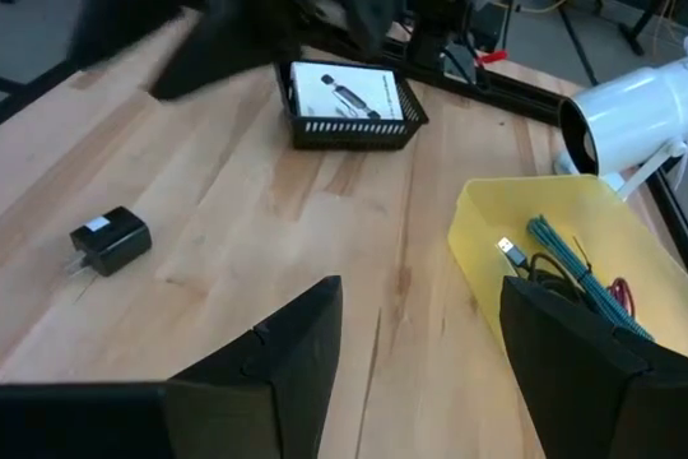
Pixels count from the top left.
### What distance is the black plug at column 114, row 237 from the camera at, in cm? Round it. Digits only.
29

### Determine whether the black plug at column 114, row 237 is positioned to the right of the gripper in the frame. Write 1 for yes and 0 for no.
0

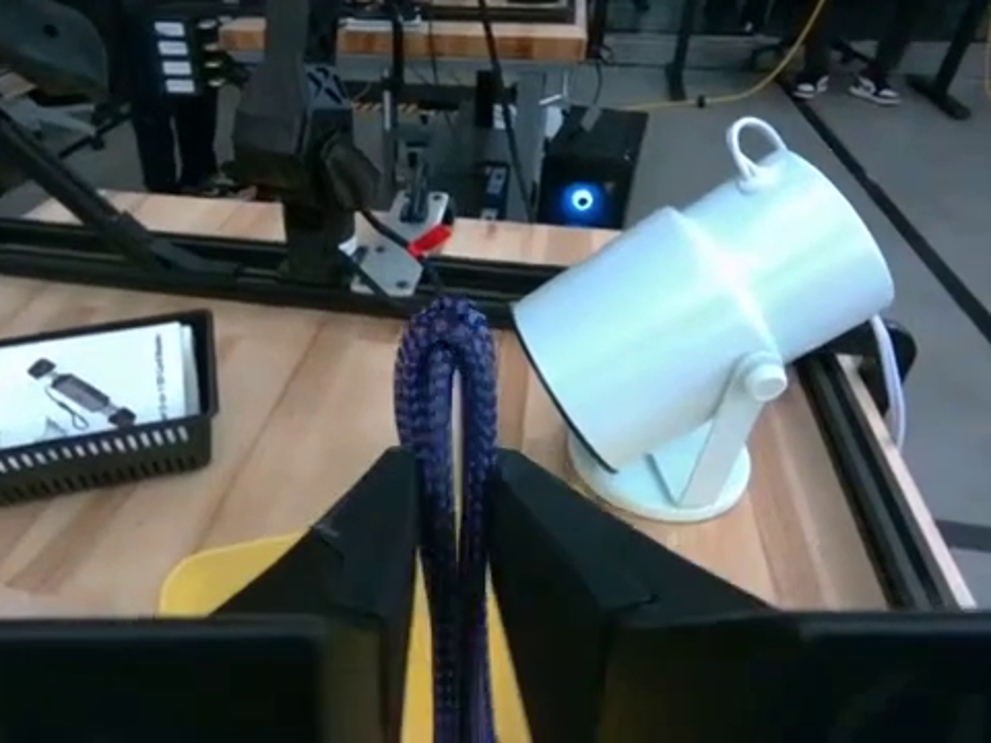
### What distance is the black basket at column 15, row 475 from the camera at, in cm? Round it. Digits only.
37

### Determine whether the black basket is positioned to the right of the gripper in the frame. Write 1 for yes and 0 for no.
0

